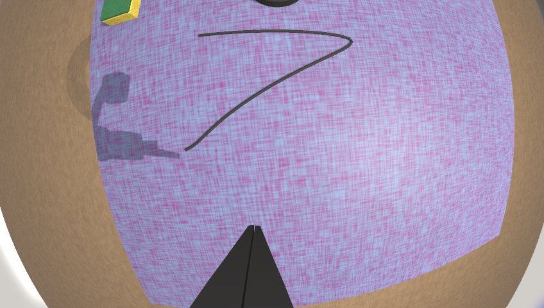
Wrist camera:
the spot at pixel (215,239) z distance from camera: 0.325m
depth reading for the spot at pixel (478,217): 0.327m
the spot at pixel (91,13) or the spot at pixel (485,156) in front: the spot at pixel (485,156)
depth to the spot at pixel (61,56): 1.128m
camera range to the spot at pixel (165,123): 0.297m
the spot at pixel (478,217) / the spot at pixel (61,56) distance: 2.632m
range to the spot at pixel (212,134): 0.299m
